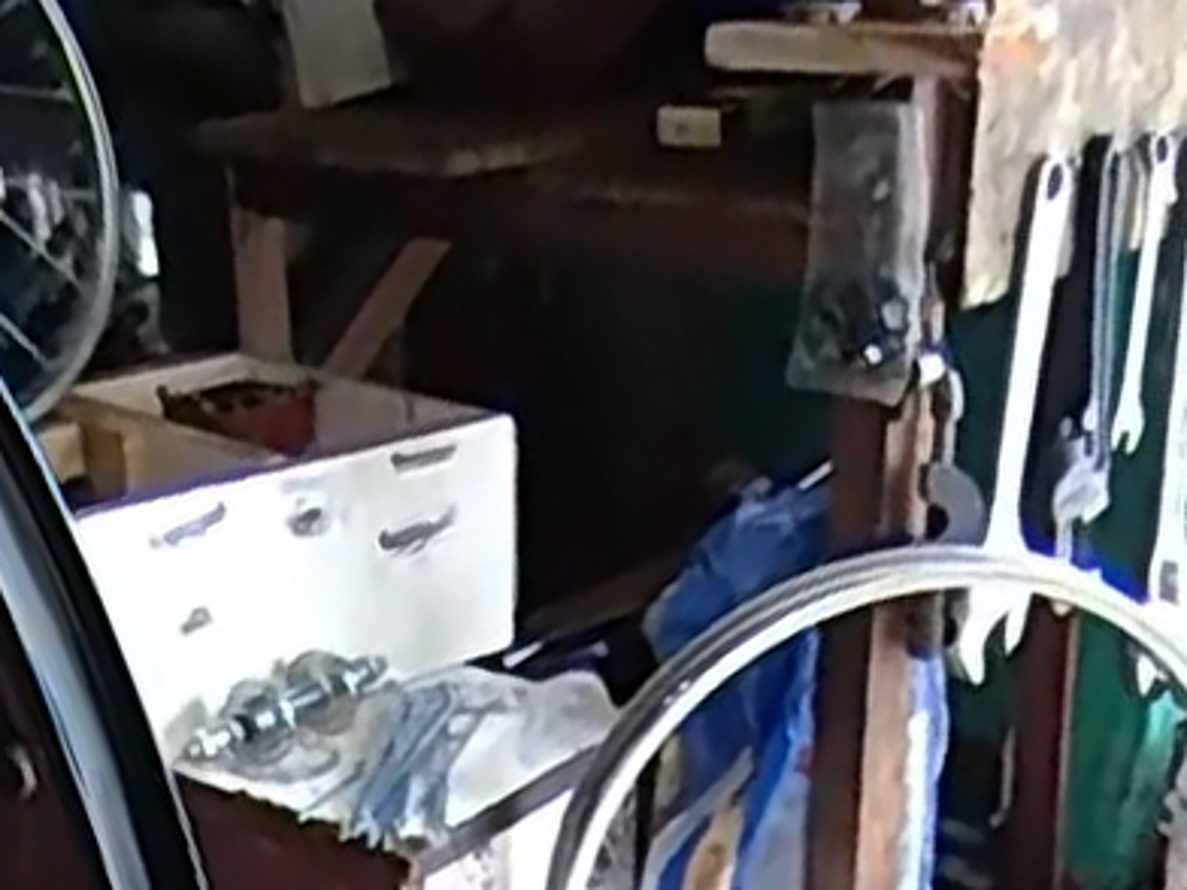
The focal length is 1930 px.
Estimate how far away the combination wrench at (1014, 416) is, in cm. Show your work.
Edges: (1064, 154), (981, 681)
Actual span across the view ≈ 30.0 cm
Apparent span = √((1064 - 981)² + (681 - 154)²) = 533 px
Distance from the camera = focal length · actual span / apparent span = 1930 · 30.0 / 533 = 108.6 cm
